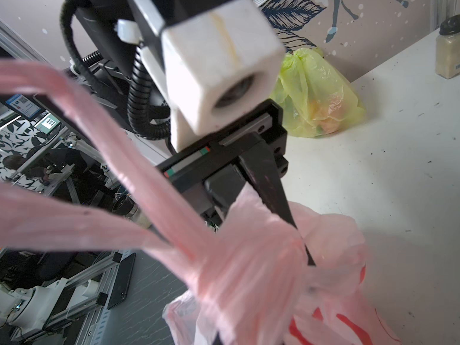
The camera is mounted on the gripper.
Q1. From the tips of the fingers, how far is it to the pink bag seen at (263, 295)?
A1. about 3 centimeters

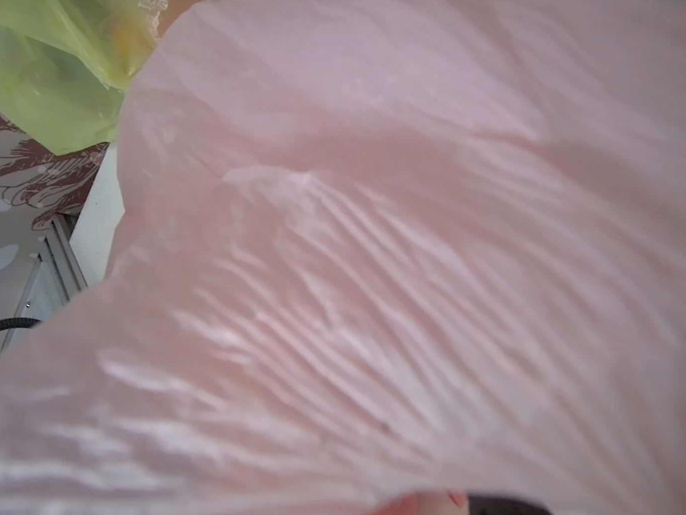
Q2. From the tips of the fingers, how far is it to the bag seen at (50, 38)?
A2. about 35 centimeters

